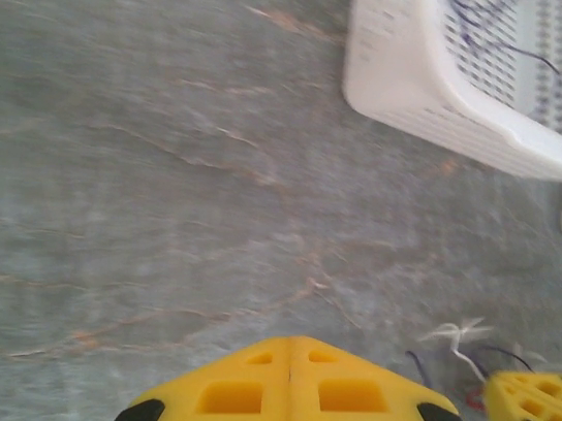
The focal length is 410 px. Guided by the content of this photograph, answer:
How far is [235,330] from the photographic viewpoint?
0.217 m

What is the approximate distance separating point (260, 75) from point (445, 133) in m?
0.119

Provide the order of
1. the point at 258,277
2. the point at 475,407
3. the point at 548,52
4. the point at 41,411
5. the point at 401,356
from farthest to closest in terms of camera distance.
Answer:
the point at 548,52, the point at 475,407, the point at 401,356, the point at 258,277, the point at 41,411

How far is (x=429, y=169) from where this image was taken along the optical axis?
0.300 m

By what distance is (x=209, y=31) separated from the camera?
0.738ft

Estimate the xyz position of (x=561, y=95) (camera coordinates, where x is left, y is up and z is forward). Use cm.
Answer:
(-23.4, 9.6, 33.4)

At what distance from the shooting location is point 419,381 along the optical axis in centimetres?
27.7

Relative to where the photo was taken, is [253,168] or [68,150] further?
[253,168]

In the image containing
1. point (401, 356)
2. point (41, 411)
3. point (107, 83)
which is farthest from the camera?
point (401, 356)

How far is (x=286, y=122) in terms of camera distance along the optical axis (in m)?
0.244

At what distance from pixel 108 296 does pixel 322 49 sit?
0.639ft

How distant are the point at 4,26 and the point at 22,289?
0.381ft

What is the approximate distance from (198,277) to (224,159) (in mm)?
65

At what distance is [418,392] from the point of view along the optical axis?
0.067 metres

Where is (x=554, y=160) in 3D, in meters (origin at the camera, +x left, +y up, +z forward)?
(-0.131, 0.024, 0.191)

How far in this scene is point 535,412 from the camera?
221 mm

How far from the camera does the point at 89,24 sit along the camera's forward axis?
0.195 m

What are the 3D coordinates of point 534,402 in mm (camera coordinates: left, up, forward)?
(-140, -106, 222)

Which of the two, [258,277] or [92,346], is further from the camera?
[258,277]

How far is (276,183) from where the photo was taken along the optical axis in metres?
0.237

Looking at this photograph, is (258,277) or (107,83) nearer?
(107,83)

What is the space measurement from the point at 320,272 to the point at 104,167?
0.134 metres

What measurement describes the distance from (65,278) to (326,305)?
143mm
